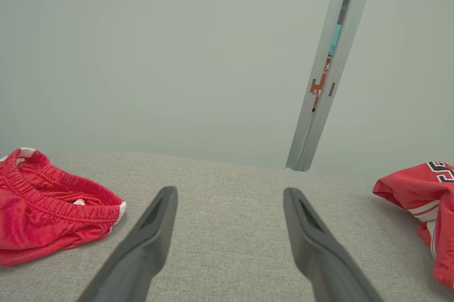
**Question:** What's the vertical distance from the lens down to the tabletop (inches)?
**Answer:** Approximately 8 inches

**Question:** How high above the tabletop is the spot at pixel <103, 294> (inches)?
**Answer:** Approximately 6 inches

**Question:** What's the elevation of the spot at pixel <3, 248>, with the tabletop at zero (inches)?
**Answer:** Approximately 1 inch

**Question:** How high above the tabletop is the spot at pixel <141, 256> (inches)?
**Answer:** Approximately 6 inches

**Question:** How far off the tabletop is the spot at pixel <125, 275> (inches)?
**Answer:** Approximately 6 inches

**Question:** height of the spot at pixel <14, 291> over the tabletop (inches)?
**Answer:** Approximately 0 inches

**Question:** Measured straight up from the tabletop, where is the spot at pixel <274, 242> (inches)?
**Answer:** Approximately 0 inches

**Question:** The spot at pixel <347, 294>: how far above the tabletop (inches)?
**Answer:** Approximately 6 inches

